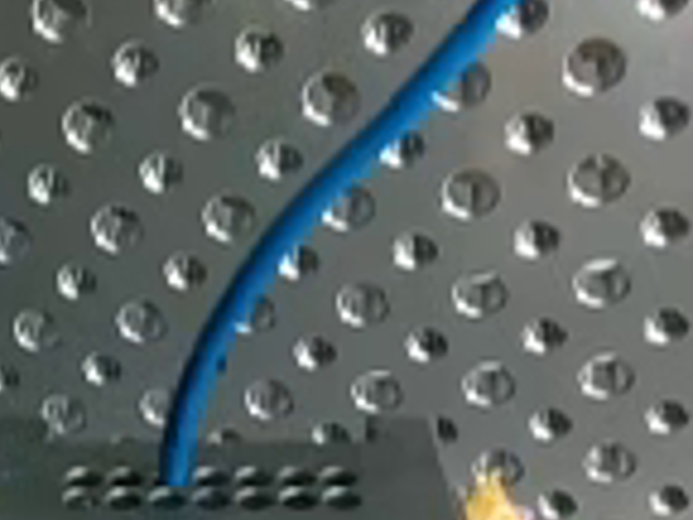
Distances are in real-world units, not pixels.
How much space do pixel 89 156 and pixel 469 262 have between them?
0.07 metres

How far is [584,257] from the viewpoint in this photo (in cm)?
25.0

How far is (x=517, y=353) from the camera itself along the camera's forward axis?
0.26 metres

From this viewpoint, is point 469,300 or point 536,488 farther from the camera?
point 536,488

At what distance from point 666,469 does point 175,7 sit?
12.5cm

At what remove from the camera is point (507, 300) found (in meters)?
0.26

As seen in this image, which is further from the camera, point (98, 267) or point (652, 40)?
point (98, 267)

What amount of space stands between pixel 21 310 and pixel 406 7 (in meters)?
0.09

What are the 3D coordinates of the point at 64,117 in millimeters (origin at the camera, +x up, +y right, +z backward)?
(24, -47, -239)

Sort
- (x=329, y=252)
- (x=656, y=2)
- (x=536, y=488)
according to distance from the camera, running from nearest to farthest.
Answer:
1. (x=656, y=2)
2. (x=329, y=252)
3. (x=536, y=488)

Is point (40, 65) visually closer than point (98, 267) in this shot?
Yes

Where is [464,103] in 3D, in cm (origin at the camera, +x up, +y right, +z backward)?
(2.5, 1.9, -23.6)

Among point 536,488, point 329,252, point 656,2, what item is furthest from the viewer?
point 536,488

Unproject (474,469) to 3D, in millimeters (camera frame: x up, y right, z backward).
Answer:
(-40, 24, -278)

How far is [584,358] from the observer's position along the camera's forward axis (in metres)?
0.26

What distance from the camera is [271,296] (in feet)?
0.84

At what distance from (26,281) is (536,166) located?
0.09m

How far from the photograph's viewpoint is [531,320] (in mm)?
258

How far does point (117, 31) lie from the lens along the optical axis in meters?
0.23

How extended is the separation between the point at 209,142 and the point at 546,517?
102 millimetres

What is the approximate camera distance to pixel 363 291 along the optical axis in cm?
26.0

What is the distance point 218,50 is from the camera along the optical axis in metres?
0.23
